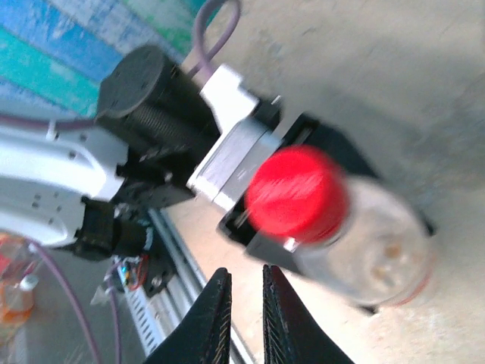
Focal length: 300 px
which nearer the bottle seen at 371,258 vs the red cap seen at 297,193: red cap
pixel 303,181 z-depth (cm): 9
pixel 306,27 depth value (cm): 45
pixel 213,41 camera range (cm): 59
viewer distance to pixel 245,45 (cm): 53
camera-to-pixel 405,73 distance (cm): 34
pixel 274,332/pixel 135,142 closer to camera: pixel 274,332
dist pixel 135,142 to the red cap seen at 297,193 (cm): 17
